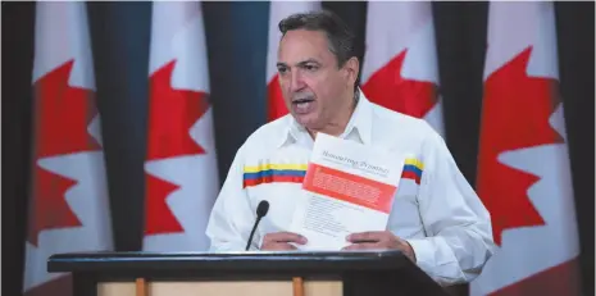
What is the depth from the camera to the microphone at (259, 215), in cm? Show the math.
Edge pixels: (265, 200), (248, 250)
Real span parallel to the image plane: about 12.5 cm
Span in the image = sqrt((265 - 248)^2 + (250 - 200)^2) = 53 px
Focal length: about 2020 px
Distance = focal length * real span / span in the image = 2020 * 12.5 / 53 = 476.4 cm
